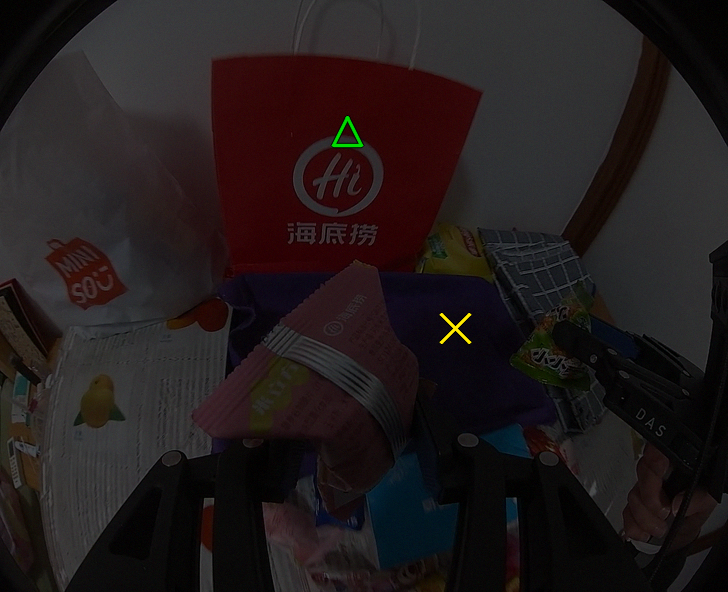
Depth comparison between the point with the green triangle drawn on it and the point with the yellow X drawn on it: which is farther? The point with the yellow X drawn on it.
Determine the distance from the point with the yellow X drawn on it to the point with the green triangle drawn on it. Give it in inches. Approximately 10.1 in.
